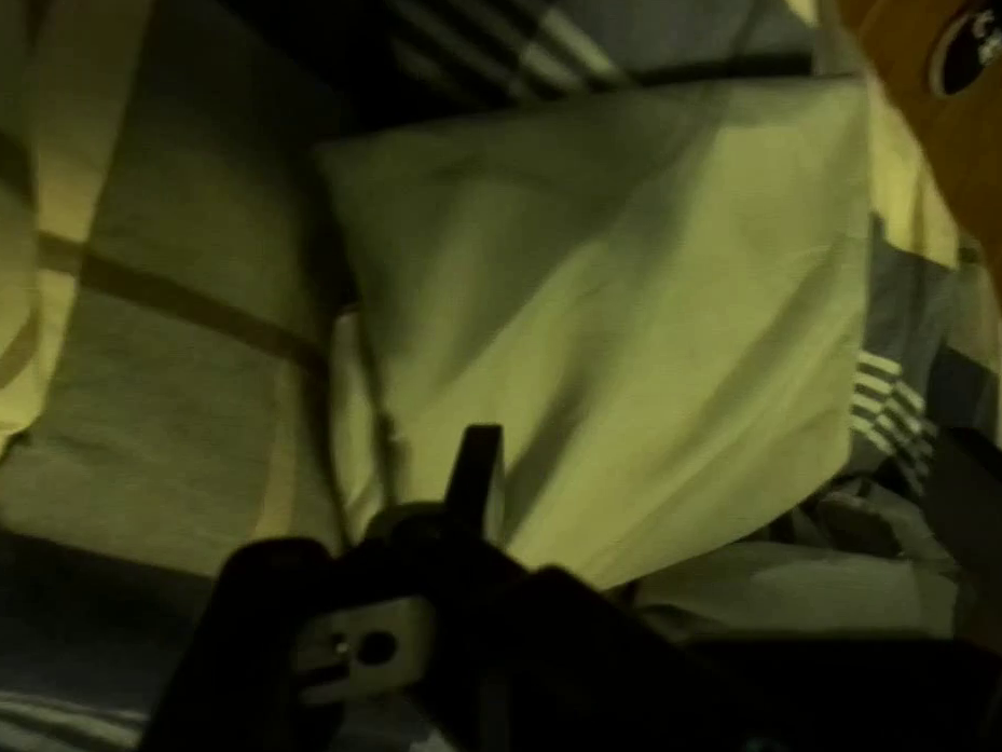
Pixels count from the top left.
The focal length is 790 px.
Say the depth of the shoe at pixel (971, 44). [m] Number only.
1.432
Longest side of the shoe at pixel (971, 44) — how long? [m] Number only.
0.164
